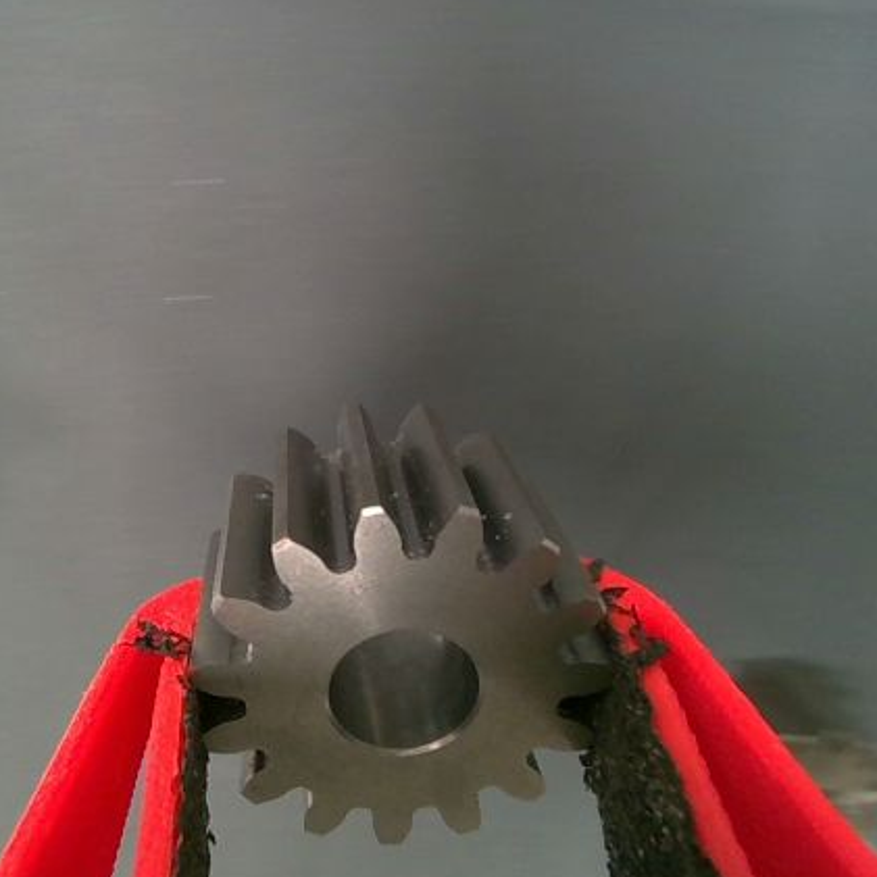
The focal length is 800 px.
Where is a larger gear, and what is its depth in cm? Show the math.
Location: (403, 609)
Opposite edges: (199, 630), (599, 618)
Span in the image = sqrt((599 - 199)**2 + (630 - 618)**2) = 400 px
Physical span ~ 3.9 cm
Depth = focal length * physical span / span in the image = 800 * 3.9 / 400 = 7.8 cm
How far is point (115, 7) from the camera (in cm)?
16.2
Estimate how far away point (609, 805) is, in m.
0.078
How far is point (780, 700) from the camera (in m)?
0.212
